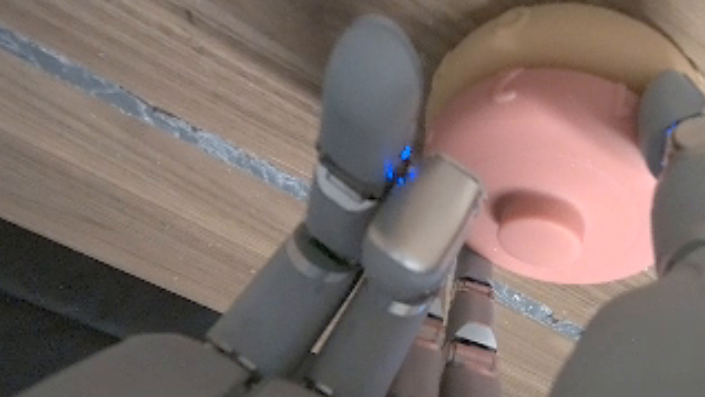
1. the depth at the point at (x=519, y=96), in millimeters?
124 mm
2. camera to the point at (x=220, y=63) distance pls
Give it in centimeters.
21.2 cm
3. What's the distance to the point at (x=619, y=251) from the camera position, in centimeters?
13.1 cm
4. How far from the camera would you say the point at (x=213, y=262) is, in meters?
0.378 m
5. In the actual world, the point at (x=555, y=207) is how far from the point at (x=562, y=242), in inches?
0.4 in
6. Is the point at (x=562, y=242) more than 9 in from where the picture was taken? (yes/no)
No
